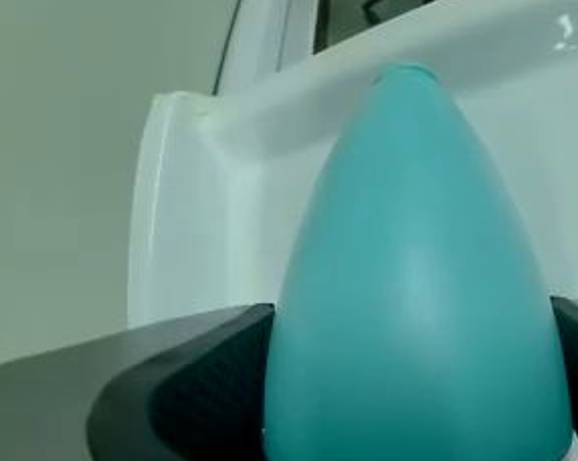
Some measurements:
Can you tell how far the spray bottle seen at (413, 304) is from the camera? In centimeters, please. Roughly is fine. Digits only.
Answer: 7
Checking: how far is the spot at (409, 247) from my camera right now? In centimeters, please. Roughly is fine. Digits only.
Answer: 7
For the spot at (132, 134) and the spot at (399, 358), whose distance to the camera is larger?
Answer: spot at (132, 134)
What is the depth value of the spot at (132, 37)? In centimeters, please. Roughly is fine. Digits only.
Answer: 89
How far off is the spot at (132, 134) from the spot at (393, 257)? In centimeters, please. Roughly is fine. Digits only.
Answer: 103
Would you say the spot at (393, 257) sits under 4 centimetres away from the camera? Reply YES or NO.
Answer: NO
